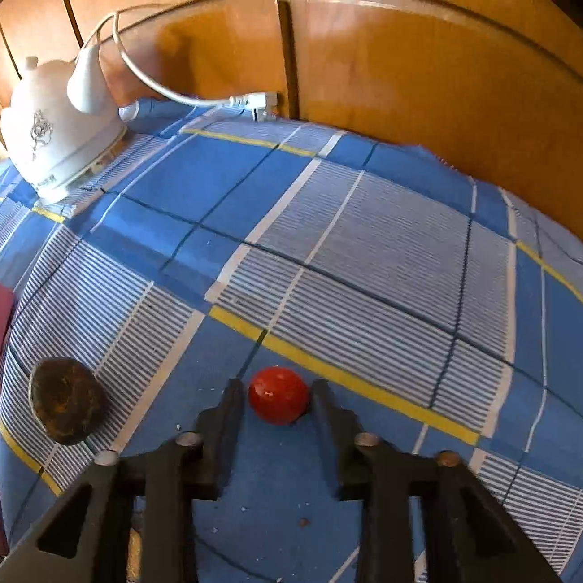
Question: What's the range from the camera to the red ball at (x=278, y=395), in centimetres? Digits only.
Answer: 10.8

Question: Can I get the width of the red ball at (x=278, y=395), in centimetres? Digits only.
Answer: 2.7

